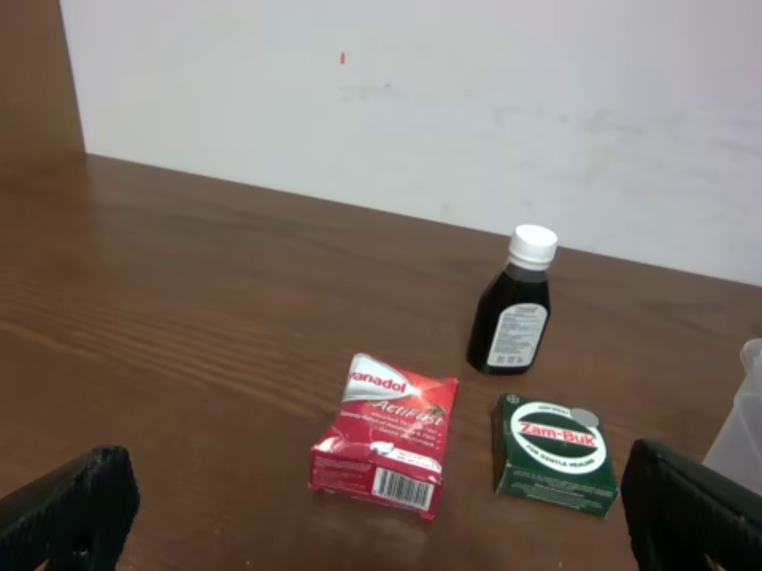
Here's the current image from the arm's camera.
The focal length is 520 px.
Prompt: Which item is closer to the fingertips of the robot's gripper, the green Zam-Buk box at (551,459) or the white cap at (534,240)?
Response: the green Zam-Buk box

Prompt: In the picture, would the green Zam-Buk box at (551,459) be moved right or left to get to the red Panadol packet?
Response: left

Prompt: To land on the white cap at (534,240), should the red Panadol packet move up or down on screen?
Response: up

